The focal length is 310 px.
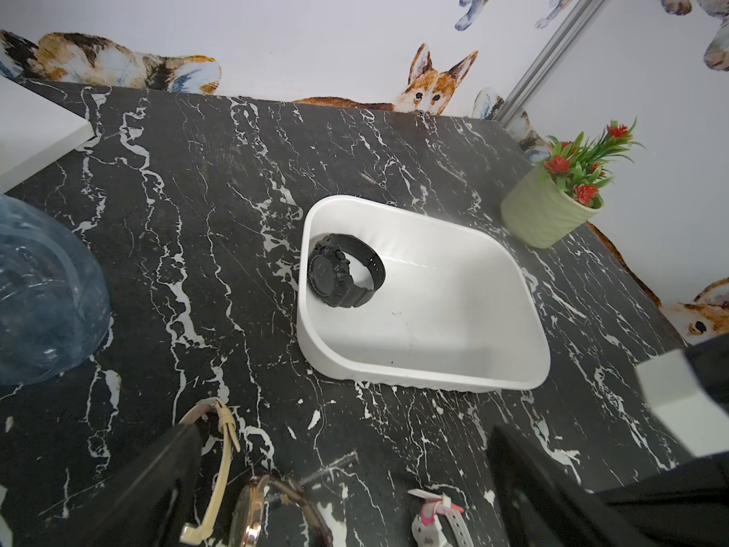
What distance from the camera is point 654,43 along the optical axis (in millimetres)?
537

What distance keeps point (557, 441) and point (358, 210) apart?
0.994 feet

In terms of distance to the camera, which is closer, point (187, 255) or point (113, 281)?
point (113, 281)

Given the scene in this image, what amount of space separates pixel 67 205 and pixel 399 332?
327mm

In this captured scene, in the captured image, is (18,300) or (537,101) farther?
(537,101)

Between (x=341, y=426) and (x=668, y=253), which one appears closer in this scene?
(x=341, y=426)

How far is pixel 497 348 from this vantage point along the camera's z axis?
34.9 cm

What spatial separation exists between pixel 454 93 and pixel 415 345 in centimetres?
53.4

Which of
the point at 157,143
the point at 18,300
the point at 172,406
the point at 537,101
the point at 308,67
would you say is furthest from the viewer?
the point at 537,101

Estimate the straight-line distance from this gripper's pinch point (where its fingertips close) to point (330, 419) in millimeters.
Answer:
172

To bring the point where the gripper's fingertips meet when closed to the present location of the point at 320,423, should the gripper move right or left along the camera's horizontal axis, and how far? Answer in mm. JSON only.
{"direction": "left", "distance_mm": 31}

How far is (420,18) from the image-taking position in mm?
479

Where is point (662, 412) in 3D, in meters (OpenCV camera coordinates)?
(0.135, 0.059, 0.149)

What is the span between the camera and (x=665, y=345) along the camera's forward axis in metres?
0.498

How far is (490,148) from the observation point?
24.68 inches

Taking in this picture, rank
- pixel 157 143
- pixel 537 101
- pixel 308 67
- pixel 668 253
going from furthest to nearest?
pixel 537 101, pixel 668 253, pixel 308 67, pixel 157 143

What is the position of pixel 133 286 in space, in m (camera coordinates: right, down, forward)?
(-0.193, 0.010, 0.243)

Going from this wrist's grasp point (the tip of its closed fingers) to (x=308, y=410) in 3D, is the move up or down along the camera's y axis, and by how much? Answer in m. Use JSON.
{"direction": "down", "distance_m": 0.057}

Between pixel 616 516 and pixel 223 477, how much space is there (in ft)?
0.654

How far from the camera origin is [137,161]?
30.3 cm

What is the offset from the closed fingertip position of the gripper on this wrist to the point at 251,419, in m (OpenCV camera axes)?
(-0.081, 0.056, 0.135)

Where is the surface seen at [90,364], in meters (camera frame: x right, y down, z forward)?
(-0.196, 0.061, 0.207)

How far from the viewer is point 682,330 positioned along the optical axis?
1.882 ft

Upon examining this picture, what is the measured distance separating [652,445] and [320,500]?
398 mm

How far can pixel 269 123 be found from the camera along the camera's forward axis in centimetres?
41.2

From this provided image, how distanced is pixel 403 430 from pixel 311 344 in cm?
12.2

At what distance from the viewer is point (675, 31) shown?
0.517 m
